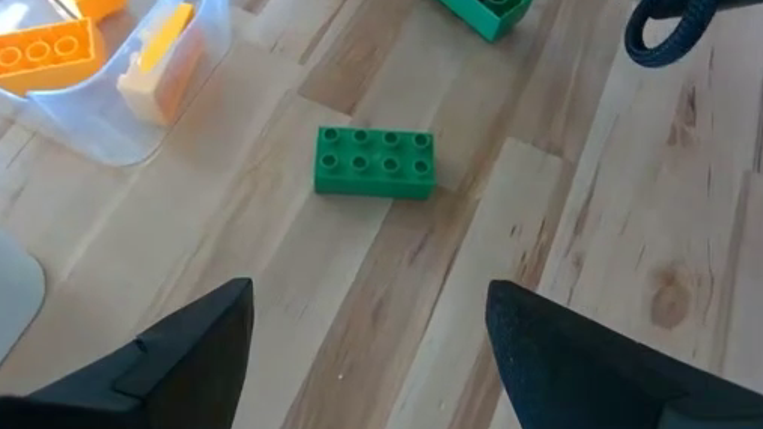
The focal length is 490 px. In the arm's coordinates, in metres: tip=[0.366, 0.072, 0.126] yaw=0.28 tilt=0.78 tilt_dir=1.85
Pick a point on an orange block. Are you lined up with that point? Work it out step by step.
Orange block: at (45, 57)
Going straight down, the gripper lands at: (354, 380)
Error right in the image ≈ -0.177 m
Error up in the image ≈ 0.172 m
Image right, in the arm's axes = (cos(yaw), sin(yaw)) = (cos(0.28), sin(0.28)) = (0.961, 0.276)
Image up, in the arm's axes = (-sin(yaw), cos(yaw)) = (-0.276, 0.961)
Move = error right × image right + error up × image up = -0.177 × (0.961, 0.276) + 0.172 × (-0.276, 0.961) = (-0.218, 0.116) m
Target = tip + move = (0.366, 0.072) + (-0.218, 0.116) = (0.148, 0.188) m
Length of the move = √((-0.218)² + 0.116²) = 0.247 m
Lined up (within 0.02 m)? 0.247 ≥ 0.02, so no
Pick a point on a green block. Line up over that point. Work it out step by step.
Green block: at (372, 163)
Going straight down, the gripper lands at: (354, 380)
Error right in the image ≈ 0.009 m
Error up in the image ≈ 0.109 m
Image right, in the arm's axes = (cos(yaw), sin(yaw)) = (cos(0.28), sin(0.28)) = (0.961, 0.276)
Image up, in the arm's axes = (-sin(yaw), cos(yaw)) = (-0.276, 0.961)
Move = error right × image right + error up × image up = 0.009 × (0.961, 0.276) + 0.109 × (-0.276, 0.961) = (-0.021, 0.107) m
Target = tip + move = (0.366, 0.072) + (-0.021, 0.107) = (0.345, 0.179) m
Length of the move = √((-0.021)² + 0.107²) = 0.109 m
Already lined up (within 0.02 m)? 0.109 ≥ 0.02, so no
